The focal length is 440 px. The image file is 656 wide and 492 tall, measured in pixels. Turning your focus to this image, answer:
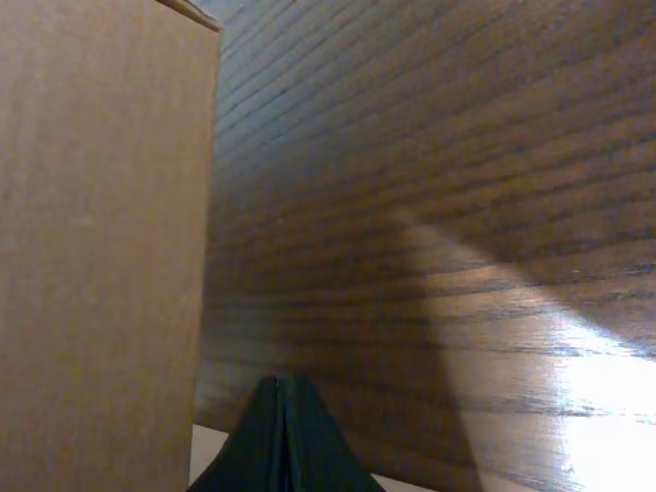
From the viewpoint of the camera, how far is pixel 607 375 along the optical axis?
0.101 m

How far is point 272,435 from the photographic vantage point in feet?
0.233

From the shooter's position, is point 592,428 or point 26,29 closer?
point 26,29

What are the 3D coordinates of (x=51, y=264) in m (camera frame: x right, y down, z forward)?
(-0.043, 0.003, 0.066)

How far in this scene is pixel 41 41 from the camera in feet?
0.227

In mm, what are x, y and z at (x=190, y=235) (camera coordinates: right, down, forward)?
(-25, -2, 80)

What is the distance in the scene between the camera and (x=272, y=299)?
0.577 ft

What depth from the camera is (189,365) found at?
0.076 meters

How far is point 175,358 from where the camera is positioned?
74 millimetres

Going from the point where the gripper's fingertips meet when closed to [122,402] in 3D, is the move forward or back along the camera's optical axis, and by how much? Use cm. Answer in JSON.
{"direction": "back", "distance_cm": 2.6}

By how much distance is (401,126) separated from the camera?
0.403ft

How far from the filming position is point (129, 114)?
7.7 centimetres

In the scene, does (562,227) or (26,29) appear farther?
(562,227)

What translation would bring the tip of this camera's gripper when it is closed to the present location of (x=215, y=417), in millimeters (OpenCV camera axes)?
(-50, 56, 134)

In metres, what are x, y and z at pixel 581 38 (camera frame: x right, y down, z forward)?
(0.050, -0.041, 0.092)

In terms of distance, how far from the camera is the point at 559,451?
111 mm

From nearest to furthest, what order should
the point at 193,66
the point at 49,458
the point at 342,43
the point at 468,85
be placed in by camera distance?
the point at 49,458
the point at 193,66
the point at 468,85
the point at 342,43

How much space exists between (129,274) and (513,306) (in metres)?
0.088

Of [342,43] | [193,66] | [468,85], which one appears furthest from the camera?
[342,43]

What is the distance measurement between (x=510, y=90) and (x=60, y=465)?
0.112 meters

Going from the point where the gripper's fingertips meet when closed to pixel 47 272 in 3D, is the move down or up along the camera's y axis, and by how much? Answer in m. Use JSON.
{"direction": "up", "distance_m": 0.030}

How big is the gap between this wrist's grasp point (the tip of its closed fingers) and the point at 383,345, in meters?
0.054

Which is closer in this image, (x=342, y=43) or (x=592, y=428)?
(x=592, y=428)

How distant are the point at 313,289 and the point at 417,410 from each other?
52mm

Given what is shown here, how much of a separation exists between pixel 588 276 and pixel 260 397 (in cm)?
7.4

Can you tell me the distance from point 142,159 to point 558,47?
3.39 inches

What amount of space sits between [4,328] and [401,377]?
0.109m
